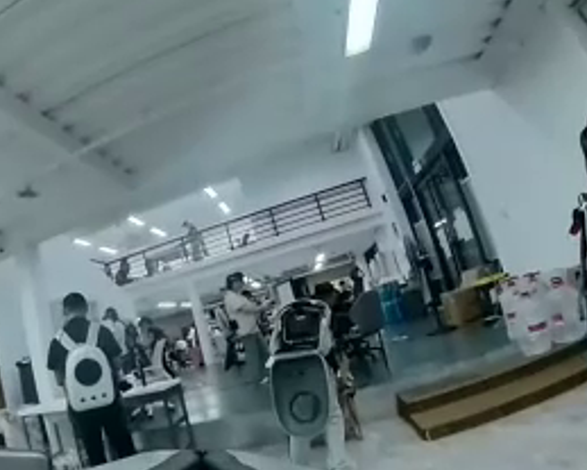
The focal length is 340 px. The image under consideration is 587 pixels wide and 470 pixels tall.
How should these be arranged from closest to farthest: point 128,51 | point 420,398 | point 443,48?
point 128,51, point 420,398, point 443,48

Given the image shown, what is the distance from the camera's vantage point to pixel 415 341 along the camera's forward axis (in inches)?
173.63

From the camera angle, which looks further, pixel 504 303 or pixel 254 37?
pixel 504 303

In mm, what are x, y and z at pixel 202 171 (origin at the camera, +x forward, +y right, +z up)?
(3283, -864, 637)

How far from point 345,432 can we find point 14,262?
154.75 inches

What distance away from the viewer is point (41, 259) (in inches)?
130.75

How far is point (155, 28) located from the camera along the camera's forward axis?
1829 millimetres

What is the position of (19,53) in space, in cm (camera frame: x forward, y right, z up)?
(147.6, -147.6, 111.7)

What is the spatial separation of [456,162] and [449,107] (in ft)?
3.82

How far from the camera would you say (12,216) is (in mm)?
2967

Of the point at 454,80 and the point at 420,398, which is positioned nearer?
the point at 420,398

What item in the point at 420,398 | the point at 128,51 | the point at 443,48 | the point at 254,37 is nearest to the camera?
the point at 128,51

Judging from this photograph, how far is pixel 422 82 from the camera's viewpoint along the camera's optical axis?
3331 millimetres

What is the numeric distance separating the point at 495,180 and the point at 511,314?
1643mm

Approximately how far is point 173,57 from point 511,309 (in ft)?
11.29

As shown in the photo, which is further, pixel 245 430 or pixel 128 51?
pixel 245 430

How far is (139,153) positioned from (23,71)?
4.755ft

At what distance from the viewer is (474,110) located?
3.88m

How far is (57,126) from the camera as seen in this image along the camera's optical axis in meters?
2.15

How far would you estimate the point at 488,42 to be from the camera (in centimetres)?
307.4

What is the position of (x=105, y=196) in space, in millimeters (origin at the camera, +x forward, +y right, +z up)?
(3232, -1929, 452)

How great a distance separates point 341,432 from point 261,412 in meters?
1.10

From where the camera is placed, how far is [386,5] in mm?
2330
